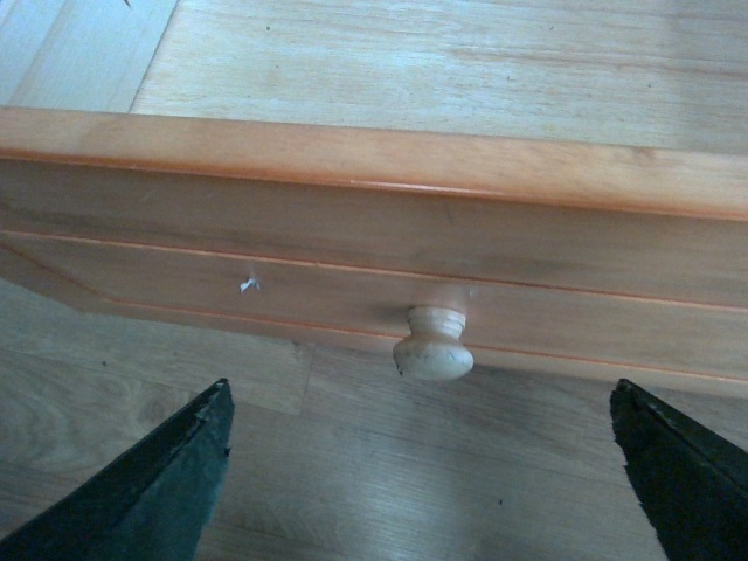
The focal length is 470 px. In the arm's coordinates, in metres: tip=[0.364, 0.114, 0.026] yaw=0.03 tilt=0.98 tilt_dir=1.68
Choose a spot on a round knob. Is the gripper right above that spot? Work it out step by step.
Round knob: pixel (434, 345)
Spot straight below the gripper: (429, 482)
Error right in the image ~ 0.006 m
Error up in the image ~ 0.020 m
Image right, in the arm's axes = (cos(yaw), sin(yaw)) = (cos(0.03), sin(0.03)) = (1.000, 0.030)
Image up, in the arm's axes = (-sin(yaw), cos(yaw)) = (-0.030, 1.000)
Move = error right * image right + error up * image up = 0.006 * (1.000, 0.030) + 0.020 * (-0.030, 1.000) = (0.005, 0.020) m
Target = tip + move = (0.364, 0.114) + (0.005, 0.020) = (0.369, 0.134) m
Distance to move = sqrt(0.005**2 + 0.020**2) = 0.021 m
Lined up (within 0.02 m)? 0.021 >= 0.02, so no
